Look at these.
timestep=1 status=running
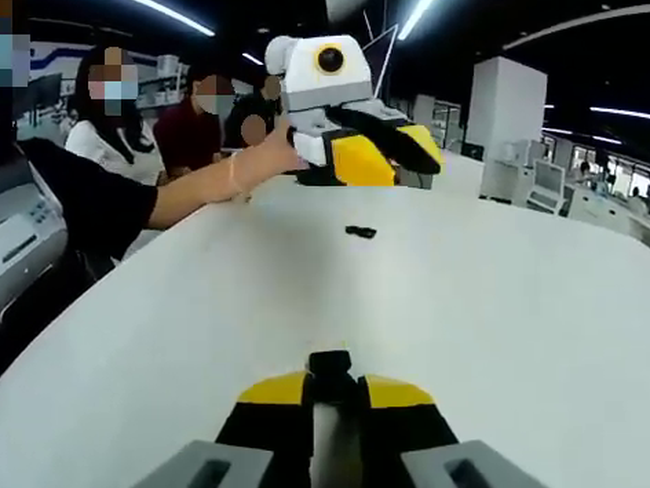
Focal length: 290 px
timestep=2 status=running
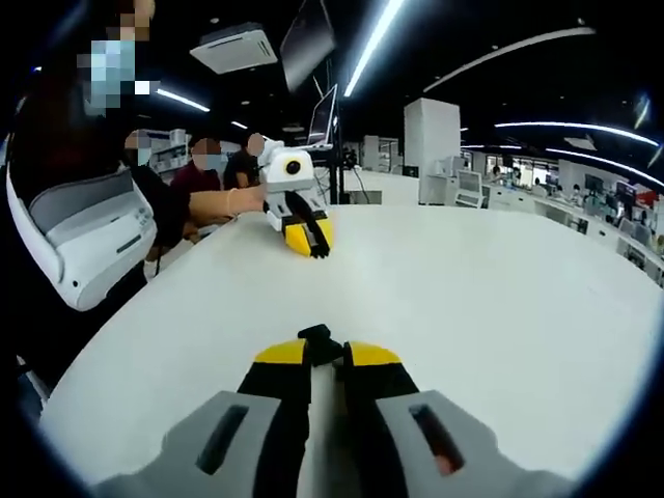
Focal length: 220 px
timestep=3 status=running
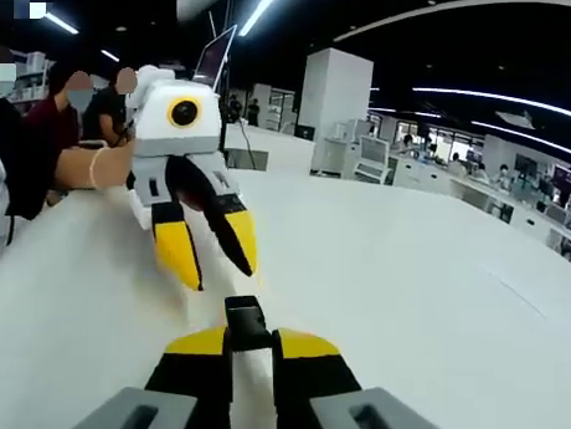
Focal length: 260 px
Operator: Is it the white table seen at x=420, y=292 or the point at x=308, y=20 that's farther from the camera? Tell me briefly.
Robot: the point at x=308, y=20
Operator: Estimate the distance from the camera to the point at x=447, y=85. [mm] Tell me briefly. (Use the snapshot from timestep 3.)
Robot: 3932 mm from the camera.
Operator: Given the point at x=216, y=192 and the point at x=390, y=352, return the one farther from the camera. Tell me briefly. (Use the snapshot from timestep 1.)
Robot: I think the point at x=216, y=192.
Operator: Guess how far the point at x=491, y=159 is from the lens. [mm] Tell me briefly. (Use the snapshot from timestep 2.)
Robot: About 4239 mm from the camera.
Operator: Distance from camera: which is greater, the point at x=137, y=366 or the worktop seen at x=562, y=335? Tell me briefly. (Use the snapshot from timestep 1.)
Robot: That would be the worktop seen at x=562, y=335.
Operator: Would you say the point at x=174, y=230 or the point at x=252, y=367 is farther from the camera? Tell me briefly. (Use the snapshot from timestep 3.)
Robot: The farther one is the point at x=174, y=230.
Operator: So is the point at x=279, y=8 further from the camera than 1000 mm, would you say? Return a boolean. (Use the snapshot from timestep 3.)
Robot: true
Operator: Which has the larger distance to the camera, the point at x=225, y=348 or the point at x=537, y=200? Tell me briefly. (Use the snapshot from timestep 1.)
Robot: The point at x=537, y=200, by depth.
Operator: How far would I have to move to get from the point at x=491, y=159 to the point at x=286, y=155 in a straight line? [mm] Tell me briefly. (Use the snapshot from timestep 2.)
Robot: That's roughly 6179 mm.
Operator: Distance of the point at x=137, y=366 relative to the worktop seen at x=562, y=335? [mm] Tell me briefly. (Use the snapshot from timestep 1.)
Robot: It comes to 271 mm.
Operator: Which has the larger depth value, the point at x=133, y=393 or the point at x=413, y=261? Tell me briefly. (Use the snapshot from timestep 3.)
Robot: Looks like the point at x=413, y=261.
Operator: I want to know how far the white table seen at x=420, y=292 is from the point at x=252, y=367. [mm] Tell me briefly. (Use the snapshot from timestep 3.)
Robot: That's roughly 173 mm.
